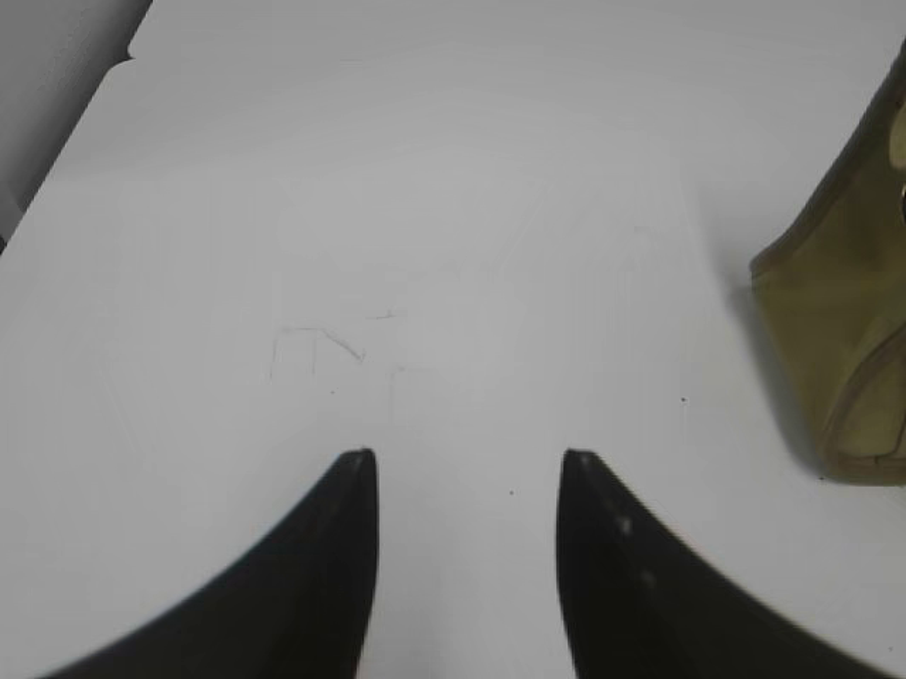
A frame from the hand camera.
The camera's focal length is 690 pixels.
Q1. What distance lies between the bag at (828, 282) and the tips of the gripper?
A. 105.3 cm
B. 60.4 cm
C. 34.6 cm
A1. C

